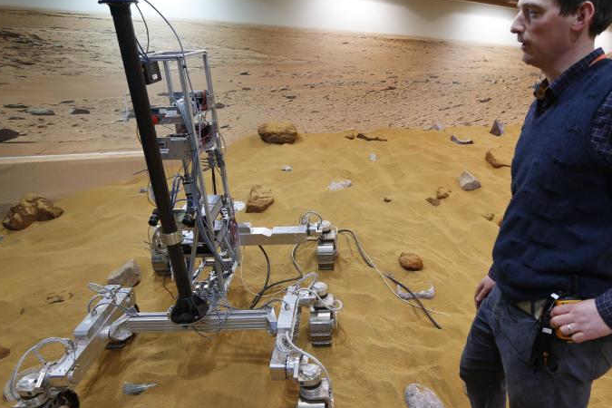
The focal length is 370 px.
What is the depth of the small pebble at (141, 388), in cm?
213.5
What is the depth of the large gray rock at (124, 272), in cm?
302.1
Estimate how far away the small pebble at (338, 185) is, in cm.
465.6
